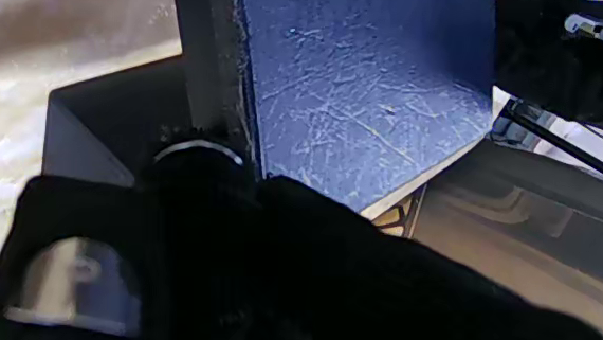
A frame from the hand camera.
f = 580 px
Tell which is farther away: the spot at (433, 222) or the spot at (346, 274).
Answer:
the spot at (433, 222)
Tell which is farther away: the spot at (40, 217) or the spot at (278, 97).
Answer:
the spot at (278, 97)
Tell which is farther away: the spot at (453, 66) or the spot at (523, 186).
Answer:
the spot at (523, 186)
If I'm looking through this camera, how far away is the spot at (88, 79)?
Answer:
about 0.227 meters
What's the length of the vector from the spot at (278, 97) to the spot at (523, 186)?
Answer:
about 0.870 meters
